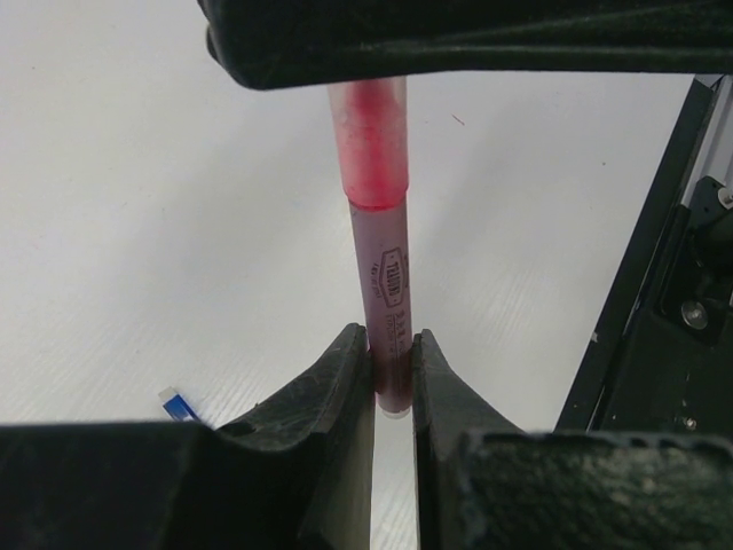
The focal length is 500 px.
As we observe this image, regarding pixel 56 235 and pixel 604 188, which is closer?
pixel 56 235

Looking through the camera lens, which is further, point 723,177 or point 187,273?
point 723,177

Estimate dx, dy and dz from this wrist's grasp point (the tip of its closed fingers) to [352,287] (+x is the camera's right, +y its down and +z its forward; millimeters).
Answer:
(-19, -8, 256)

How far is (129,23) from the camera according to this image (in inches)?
18.06

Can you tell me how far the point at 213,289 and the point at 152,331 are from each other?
0.05 meters

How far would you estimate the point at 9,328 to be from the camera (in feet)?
1.15

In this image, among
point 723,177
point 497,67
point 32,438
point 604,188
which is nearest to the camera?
point 32,438

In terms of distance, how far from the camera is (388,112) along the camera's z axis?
8.4 centimetres

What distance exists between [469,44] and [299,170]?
0.38 m

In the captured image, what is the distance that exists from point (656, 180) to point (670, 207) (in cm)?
3.4

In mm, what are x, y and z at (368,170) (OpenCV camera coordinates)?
(0, -19, 92)

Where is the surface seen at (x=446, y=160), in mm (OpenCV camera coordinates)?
(76, -108, 470)

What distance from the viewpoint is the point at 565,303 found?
1.439 ft

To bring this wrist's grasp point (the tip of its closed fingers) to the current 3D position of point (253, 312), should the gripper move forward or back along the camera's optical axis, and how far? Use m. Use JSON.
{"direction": "forward", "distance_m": 0.234}

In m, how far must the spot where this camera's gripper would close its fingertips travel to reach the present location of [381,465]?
0.24

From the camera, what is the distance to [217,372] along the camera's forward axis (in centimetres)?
36.2

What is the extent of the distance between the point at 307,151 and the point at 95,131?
0.547 feet

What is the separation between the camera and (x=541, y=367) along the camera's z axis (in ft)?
1.35

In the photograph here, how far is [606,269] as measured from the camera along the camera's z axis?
462 millimetres

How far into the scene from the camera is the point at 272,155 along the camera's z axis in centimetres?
43.6

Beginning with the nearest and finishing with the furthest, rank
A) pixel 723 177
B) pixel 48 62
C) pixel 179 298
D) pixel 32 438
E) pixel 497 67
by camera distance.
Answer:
pixel 32 438 < pixel 497 67 < pixel 179 298 < pixel 48 62 < pixel 723 177

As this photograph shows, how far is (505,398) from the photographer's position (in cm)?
39.5

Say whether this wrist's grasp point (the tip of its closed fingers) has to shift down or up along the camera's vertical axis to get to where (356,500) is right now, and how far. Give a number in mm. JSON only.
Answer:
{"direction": "down", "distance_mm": 27}

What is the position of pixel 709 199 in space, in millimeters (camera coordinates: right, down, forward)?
(372, -82, 505)

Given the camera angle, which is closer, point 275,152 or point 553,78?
point 275,152

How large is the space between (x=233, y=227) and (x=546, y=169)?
30.9 centimetres

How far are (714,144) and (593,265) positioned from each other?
0.869 feet
